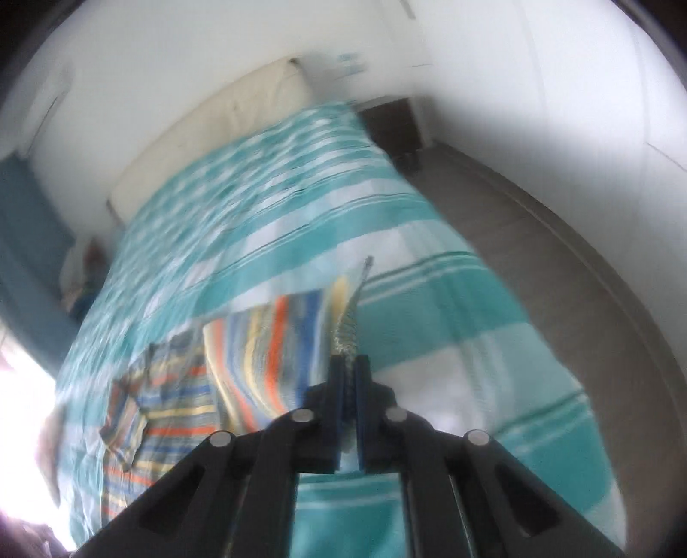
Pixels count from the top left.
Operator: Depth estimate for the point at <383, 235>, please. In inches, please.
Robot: 11.8 inches
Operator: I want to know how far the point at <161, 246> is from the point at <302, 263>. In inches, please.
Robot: 37.9 inches
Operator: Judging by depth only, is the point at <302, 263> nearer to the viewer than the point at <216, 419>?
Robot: no
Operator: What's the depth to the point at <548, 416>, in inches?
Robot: 5.0 inches
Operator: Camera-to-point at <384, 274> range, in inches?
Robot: 10.1 inches
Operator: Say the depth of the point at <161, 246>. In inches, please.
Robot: 36.3 inches
